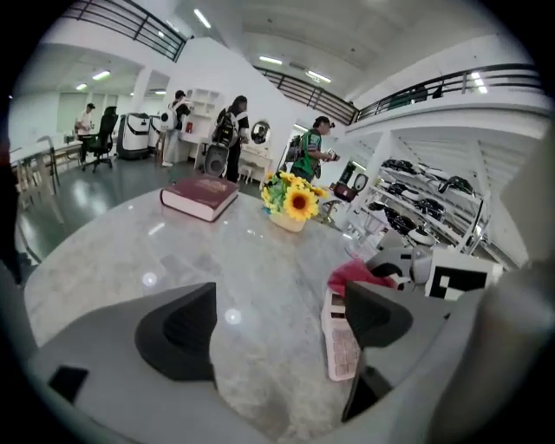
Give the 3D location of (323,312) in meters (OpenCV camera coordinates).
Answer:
(0.071, 0.154, 0.189)

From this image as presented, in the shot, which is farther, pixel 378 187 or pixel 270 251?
pixel 378 187

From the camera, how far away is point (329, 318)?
0.567 ft

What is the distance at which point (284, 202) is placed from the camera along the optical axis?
33.3 centimetres

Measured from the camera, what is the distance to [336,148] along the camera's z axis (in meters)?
4.600

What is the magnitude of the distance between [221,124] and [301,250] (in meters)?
1.975

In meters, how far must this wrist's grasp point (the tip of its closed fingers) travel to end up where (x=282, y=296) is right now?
0.127

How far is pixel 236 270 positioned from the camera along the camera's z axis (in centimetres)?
22.0

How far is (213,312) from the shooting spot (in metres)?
0.069

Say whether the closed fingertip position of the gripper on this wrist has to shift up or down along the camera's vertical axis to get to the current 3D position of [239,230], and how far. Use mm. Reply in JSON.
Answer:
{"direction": "up", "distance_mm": 30}

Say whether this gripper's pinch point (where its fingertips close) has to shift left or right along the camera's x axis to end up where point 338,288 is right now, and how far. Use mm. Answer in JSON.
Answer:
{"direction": "right", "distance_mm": 79}

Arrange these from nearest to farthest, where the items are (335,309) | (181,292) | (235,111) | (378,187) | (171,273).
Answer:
(181,292), (171,273), (335,309), (235,111), (378,187)

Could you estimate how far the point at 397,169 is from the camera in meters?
1.683

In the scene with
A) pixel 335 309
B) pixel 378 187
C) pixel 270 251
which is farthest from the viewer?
pixel 378 187

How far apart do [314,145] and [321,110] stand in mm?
3552

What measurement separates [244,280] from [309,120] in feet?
16.563

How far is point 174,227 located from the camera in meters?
0.233

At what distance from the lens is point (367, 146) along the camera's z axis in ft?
12.192

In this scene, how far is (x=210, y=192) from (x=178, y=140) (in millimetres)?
3526

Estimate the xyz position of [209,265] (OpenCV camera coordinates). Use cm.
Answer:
(-12.3, 7.7, 20.3)

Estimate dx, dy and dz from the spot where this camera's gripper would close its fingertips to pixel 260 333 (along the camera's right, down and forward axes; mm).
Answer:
(-35, 99, 35)

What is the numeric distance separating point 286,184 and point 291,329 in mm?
337

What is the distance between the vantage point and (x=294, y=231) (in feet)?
1.373

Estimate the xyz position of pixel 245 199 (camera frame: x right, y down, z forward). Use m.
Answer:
(-0.136, -0.085, 0.497)

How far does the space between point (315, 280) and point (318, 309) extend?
0.069 m

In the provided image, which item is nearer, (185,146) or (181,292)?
(181,292)

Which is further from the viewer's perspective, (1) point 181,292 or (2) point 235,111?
(2) point 235,111
